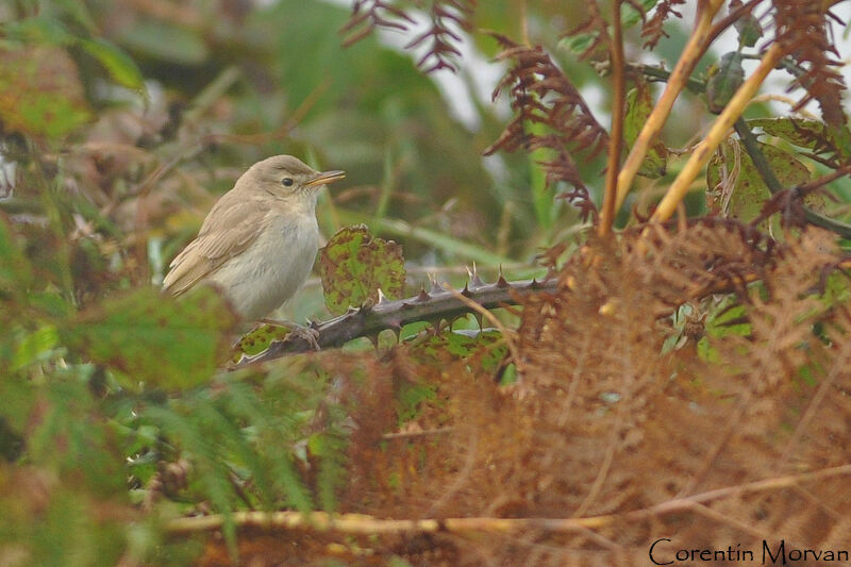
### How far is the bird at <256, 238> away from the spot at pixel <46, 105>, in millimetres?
397 mm

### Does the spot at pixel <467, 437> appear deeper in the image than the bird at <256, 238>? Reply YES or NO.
NO

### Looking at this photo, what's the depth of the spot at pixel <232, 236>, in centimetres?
65.5 cm

